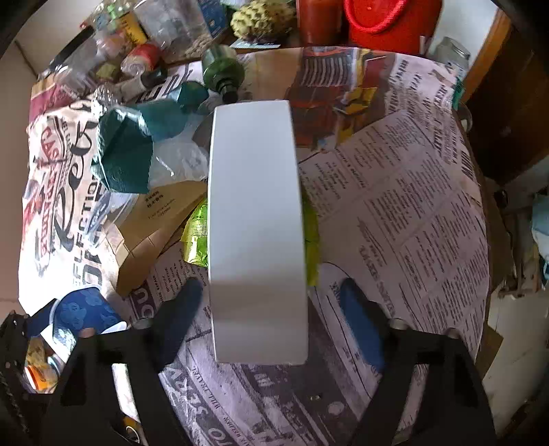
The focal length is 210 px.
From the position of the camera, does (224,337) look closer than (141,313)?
Yes

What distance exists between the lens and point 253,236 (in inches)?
4.21

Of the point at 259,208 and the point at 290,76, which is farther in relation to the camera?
the point at 290,76

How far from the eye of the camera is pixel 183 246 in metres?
0.15

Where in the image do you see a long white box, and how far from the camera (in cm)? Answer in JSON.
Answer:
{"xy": [255, 226], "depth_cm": 10.8}

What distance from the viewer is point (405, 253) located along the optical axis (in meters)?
0.13

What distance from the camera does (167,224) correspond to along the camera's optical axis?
139mm

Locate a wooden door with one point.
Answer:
[507, 102]

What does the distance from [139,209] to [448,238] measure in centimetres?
23.8

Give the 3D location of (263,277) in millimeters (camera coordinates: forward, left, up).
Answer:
(102, 2, -24)

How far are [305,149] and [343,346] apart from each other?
0.482ft

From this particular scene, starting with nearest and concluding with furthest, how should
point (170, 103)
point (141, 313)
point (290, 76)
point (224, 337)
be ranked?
point (224, 337)
point (170, 103)
point (141, 313)
point (290, 76)

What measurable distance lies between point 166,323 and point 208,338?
0.08m

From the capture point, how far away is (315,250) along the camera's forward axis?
126mm

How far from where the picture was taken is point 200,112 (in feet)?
0.44

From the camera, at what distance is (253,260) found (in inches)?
4.11

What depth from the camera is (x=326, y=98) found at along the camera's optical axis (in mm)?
166

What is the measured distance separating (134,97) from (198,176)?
206 millimetres

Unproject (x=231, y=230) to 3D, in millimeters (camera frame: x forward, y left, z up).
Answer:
(108, 19, -2)

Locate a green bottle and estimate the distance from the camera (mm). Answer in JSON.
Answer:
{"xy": [223, 70], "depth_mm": 148}
